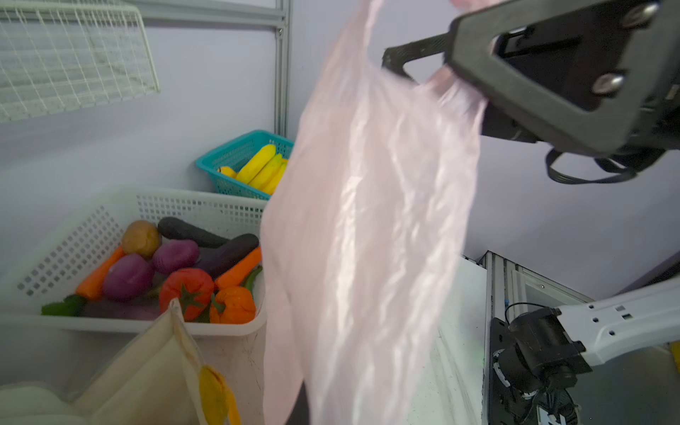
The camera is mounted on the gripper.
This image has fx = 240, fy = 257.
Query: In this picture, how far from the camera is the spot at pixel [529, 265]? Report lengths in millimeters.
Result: 644 millimeters
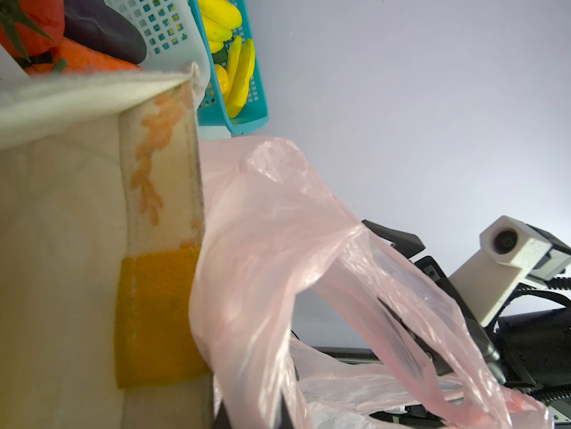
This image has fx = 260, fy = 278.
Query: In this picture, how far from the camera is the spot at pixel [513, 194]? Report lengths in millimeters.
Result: 626 millimeters
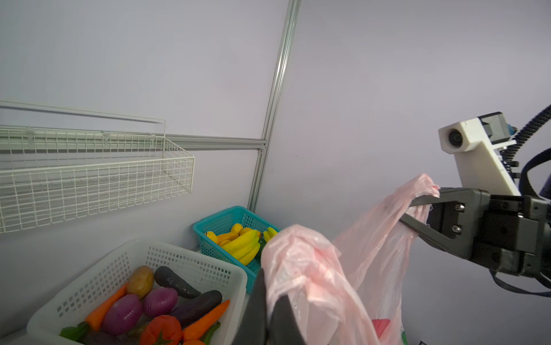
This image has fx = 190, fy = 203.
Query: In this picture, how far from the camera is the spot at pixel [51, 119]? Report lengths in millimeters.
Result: 349 millimeters
